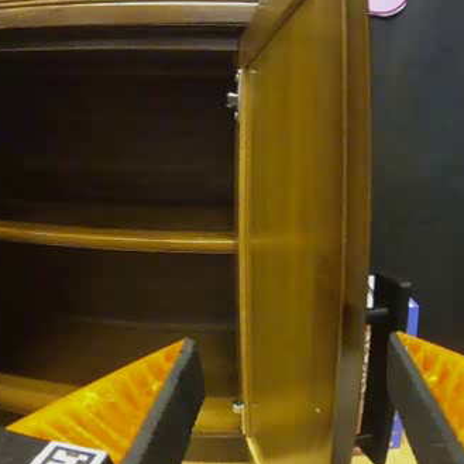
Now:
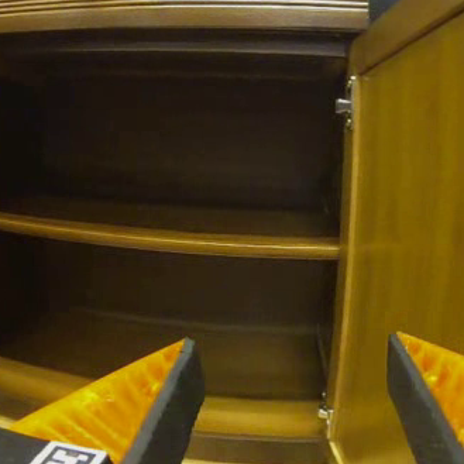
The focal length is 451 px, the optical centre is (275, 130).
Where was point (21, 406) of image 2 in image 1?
out of view
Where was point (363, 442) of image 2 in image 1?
[276, 438]
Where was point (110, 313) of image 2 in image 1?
[42, 313]
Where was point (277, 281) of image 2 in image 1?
[200, 277]
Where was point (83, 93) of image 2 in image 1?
[7, 94]
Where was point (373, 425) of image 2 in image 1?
[272, 417]
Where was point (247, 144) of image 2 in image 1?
[164, 141]
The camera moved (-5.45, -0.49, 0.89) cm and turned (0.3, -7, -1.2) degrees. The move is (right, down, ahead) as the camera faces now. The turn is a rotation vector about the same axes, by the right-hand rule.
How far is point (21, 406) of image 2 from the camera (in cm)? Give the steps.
Match in image 1: out of view, so can't triangulate
Estimated depth ≈ 52.3 cm
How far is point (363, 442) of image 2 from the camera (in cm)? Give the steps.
Match in image 1: (276, 438)
Lens distortion: too large to triangulate
Estimated depth ≈ 32.8 cm
